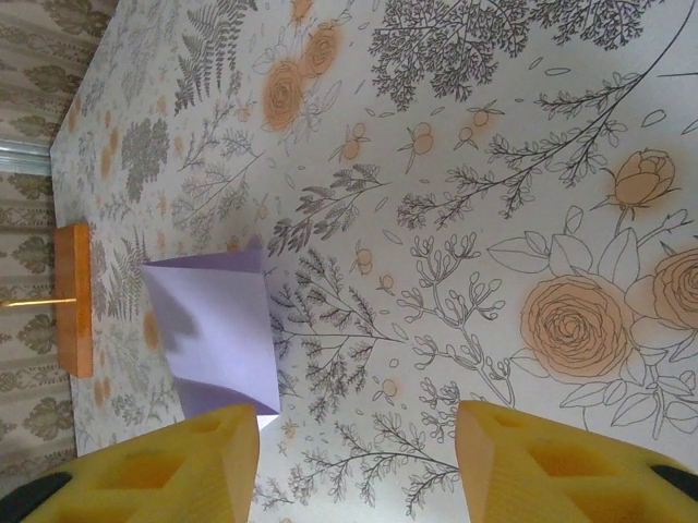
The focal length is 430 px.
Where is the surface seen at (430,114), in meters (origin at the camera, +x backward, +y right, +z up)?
(-0.200, 0.037, 0.069)

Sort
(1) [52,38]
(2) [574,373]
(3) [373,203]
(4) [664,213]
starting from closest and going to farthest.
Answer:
(4) [664,213] → (2) [574,373] → (3) [373,203] → (1) [52,38]

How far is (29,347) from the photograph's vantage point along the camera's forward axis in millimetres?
707

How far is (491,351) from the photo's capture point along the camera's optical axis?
0.594ft

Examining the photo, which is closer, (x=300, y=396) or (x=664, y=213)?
(x=664, y=213)

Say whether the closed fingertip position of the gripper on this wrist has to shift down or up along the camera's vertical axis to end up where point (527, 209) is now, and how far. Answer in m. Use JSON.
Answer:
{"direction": "up", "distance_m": 0.056}

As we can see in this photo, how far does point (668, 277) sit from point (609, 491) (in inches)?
4.26

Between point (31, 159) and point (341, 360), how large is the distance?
0.808 meters

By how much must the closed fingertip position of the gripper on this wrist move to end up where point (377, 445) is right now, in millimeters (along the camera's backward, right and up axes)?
(-133, 13, -62)

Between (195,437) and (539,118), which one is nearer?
(195,437)

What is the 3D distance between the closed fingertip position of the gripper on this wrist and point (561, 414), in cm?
10.7

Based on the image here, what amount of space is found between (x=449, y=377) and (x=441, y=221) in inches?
2.83

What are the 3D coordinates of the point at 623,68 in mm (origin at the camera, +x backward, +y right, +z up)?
(-145, 94, 67)

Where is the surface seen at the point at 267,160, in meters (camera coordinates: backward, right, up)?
(-0.290, -0.058, 0.069)

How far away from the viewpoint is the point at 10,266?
718 mm

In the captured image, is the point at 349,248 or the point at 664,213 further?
the point at 349,248

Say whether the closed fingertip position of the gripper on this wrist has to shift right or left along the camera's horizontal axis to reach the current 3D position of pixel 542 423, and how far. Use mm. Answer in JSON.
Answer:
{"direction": "right", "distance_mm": 34}

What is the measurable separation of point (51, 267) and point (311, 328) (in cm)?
71.6

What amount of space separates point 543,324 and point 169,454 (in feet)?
0.466

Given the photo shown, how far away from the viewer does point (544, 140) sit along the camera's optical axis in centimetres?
16.4

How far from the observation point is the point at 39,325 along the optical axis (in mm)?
724

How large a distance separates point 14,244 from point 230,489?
868 millimetres

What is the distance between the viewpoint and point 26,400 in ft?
2.249

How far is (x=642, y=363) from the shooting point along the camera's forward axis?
14.3 cm

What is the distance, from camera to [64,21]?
0.525m

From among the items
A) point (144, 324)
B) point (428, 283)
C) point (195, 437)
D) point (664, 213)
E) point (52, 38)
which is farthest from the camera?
point (52, 38)

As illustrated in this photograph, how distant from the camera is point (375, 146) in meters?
0.224
